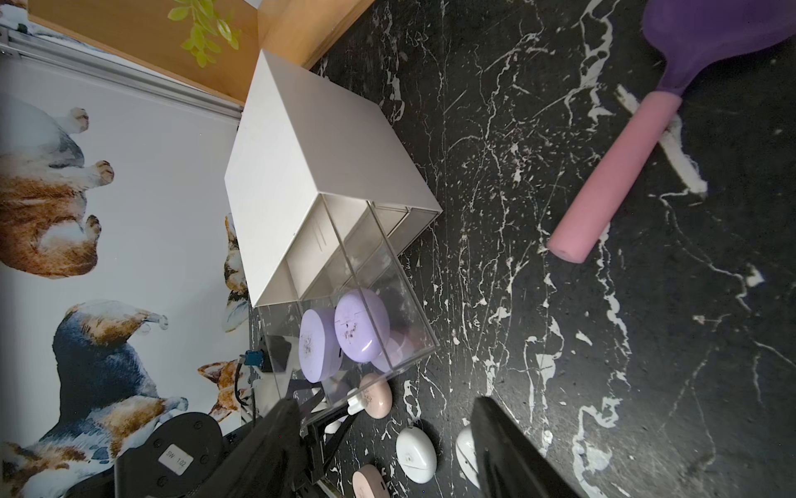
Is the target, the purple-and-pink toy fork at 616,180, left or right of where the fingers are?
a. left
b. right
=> b
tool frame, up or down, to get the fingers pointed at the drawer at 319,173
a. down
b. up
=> b
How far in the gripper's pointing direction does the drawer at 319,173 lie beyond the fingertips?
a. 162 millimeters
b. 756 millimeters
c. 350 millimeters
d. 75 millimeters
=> a
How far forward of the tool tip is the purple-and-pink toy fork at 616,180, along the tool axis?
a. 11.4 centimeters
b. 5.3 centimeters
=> a
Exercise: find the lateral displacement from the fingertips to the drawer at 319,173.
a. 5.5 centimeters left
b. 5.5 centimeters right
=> a
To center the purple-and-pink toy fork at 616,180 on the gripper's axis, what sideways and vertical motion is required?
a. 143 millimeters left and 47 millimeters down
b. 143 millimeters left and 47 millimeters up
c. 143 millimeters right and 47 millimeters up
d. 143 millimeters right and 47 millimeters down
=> c
